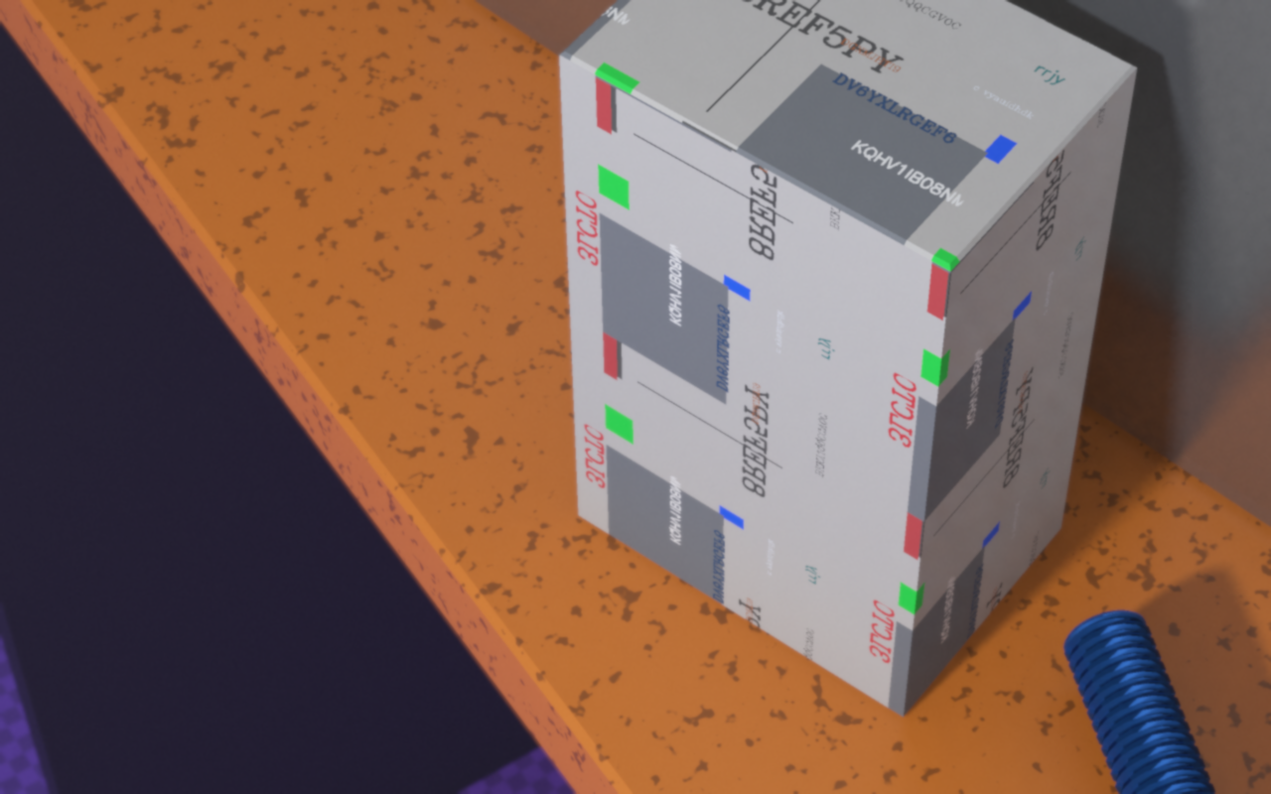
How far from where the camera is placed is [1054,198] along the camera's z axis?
0.620 metres

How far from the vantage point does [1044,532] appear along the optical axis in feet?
2.412

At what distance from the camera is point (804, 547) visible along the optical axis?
0.692m

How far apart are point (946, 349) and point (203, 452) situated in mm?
786

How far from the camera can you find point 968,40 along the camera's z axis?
62.6 cm

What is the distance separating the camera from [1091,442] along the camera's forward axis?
0.762 metres

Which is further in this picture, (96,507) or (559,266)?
(96,507)

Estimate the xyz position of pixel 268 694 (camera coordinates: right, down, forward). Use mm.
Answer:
(-175, 142, 1520)

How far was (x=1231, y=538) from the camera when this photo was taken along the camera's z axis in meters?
0.744

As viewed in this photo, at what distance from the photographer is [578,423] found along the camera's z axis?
0.720 metres

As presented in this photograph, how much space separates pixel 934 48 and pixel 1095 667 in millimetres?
153

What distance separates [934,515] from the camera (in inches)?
25.92

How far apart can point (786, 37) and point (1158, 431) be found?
173 millimetres

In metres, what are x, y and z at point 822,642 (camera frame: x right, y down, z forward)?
(0.042, 0.055, 0.715)

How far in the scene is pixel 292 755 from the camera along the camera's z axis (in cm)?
157.1

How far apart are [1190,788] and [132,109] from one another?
0.334m

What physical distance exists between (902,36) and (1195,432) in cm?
15.5

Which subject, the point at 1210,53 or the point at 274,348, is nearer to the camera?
the point at 1210,53

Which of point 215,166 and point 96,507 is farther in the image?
point 96,507

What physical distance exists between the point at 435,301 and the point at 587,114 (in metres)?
0.165

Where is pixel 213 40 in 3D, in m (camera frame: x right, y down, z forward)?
(-0.112, -0.095, 0.847)

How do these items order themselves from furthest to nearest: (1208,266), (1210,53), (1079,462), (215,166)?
(215,166) > (1079,462) > (1208,266) > (1210,53)

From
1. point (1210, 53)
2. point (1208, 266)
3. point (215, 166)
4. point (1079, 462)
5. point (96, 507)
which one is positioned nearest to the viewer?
point (1210, 53)
